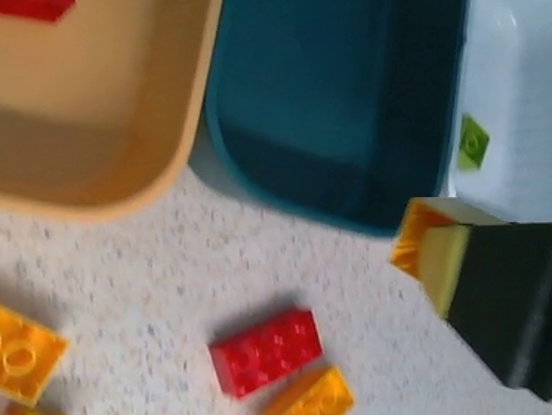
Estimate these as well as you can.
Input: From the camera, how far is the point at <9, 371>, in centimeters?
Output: 26.1 centimeters
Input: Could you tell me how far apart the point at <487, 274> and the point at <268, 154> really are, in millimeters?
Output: 194 millimeters
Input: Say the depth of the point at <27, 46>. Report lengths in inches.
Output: 11.5 inches
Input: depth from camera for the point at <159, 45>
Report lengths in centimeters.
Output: 31.1 centimeters
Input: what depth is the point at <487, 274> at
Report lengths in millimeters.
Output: 192 millimeters
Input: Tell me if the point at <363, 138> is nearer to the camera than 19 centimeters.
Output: no
